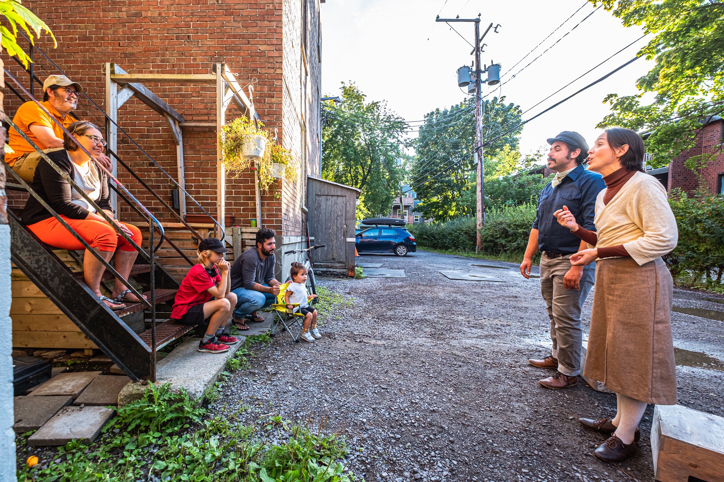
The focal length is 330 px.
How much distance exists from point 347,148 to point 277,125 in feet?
68.1

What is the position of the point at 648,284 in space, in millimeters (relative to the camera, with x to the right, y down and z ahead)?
(1576, 241, 1795)

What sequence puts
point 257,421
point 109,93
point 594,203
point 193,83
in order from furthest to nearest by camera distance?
point 193,83 → point 109,93 → point 594,203 → point 257,421

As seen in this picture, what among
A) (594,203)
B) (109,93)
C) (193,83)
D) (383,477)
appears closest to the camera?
(383,477)

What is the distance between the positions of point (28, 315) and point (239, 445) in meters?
2.43

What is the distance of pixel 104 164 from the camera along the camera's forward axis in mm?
3227

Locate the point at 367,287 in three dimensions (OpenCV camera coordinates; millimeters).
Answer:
(135, 1073, 7566)

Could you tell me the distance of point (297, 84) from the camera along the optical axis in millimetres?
6969

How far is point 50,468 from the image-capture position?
1.71 meters

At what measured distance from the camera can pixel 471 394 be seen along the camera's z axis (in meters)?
2.63

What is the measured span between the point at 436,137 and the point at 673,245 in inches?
1185

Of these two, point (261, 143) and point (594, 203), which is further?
point (261, 143)

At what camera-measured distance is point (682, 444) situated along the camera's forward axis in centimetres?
160

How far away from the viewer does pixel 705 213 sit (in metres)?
7.35

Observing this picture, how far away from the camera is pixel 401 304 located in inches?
232

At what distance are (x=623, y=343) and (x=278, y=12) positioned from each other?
5.77m

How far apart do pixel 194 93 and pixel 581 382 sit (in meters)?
6.01

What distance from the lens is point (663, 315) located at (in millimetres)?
1764

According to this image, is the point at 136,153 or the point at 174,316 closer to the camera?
the point at 174,316

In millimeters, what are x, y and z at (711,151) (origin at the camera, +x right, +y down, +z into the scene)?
(16413, -4217, 15344)

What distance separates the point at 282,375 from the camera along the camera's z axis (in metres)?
2.90

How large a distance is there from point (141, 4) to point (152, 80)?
7.57 feet

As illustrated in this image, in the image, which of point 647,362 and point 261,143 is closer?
point 647,362
